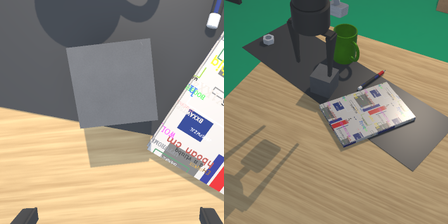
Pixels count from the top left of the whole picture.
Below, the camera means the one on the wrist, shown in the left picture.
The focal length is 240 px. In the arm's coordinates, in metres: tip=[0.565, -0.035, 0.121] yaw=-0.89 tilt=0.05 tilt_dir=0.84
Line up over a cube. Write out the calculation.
Cube: pixel (113, 83)
Spot straight below the gripper: (128, 137)
Gap right in the image ≈ -0.007 m
Gap up in the image ≈ 0.063 m
Image right, in the arm's axes = (cos(yaw), sin(yaw)) = (cos(-0.89), sin(-0.89)) = (0.629, -0.777)
Image up, in the arm's axes = (-sin(yaw), cos(yaw)) = (0.777, 0.629)
Move = gap right · image right + gap up · image up = -0.007 · (0.629, -0.777) + 0.063 · (0.777, 0.629) = (0.045, 0.045) m
Goal = tip + move = (0.565, -0.035) + (0.045, 0.045) = (0.610, 0.010) m
Length of the move = √(0.045² + 0.045²) = 0.064 m
Already lined up (within 0.02 m)? 0.064 ≥ 0.02, so no
